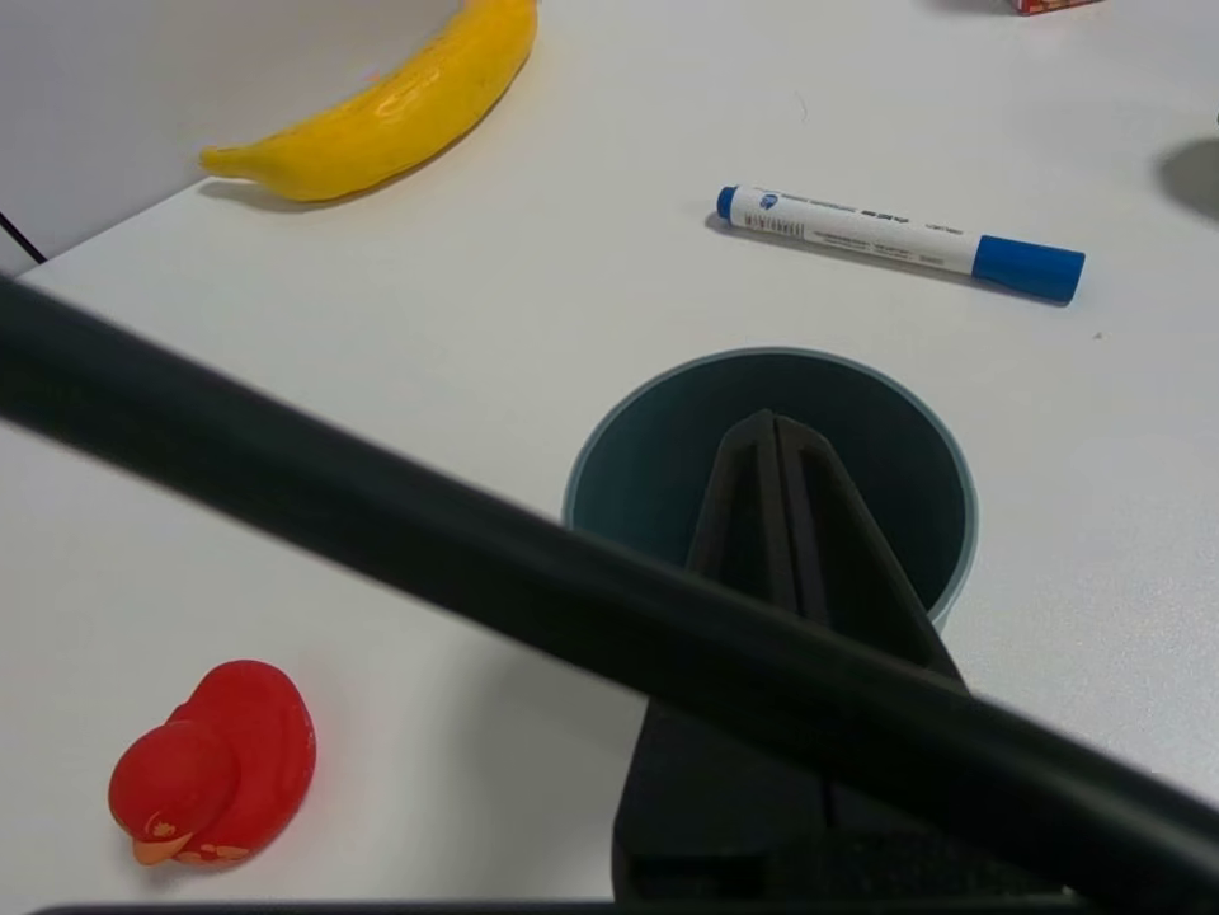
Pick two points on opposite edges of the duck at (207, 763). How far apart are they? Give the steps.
Physical size ≈ 4.1 cm
Opposite edges: (166, 720), (275, 835)
Size in pixels = √((275 - 166)² + (835 - 720)²) = 158 px
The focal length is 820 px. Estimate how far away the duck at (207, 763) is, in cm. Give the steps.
Depth = focal length × physical size / size in pixels = 820 × 4.1 / 158 = 21.3 cm
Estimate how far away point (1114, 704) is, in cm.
21.8
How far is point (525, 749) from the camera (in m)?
0.227
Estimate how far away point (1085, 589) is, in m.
0.237
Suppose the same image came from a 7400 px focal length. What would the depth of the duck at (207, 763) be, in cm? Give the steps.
Depth = focal length × physical size / size in pixels = 7400 × 4.1 / 158 = 192.0 cm
